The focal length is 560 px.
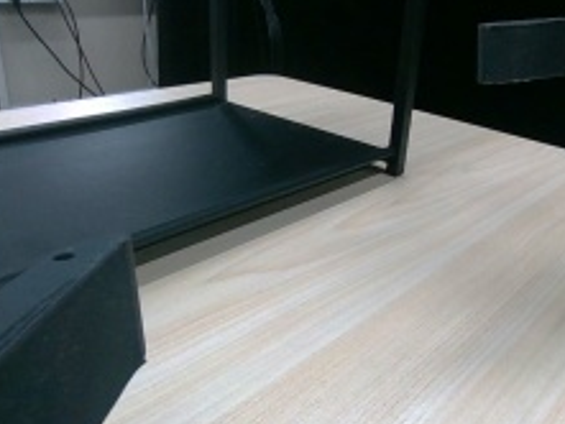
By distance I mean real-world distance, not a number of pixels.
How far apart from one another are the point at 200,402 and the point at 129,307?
9.6cm

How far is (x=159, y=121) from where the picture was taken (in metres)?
0.45

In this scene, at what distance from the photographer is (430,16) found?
1.18m

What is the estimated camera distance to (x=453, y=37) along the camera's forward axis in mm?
1153

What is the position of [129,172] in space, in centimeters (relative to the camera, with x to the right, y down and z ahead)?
(-9.2, -2.4, 35.5)

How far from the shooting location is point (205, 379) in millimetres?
190

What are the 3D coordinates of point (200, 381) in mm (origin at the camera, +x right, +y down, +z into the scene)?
(-26, 56, 190)

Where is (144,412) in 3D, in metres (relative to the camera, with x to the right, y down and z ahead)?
(-0.042, 0.062, 0.178)

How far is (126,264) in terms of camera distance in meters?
0.10

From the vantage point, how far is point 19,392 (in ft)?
0.23

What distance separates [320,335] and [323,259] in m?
0.06

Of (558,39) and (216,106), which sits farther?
(216,106)

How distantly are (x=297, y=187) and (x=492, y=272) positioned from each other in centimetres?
12.3

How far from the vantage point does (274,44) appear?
58.49 inches

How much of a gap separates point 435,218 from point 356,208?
0.154 ft

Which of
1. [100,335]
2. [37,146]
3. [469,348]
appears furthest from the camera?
[37,146]

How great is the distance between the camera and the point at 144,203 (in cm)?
31.4

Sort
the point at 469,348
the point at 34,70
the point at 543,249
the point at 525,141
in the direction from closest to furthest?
1. the point at 469,348
2. the point at 543,249
3. the point at 525,141
4. the point at 34,70

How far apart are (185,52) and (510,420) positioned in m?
1.51

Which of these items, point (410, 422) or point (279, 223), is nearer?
point (410, 422)

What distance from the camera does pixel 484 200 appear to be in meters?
0.34

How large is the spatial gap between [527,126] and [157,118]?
0.87 metres

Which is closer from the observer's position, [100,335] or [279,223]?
[100,335]
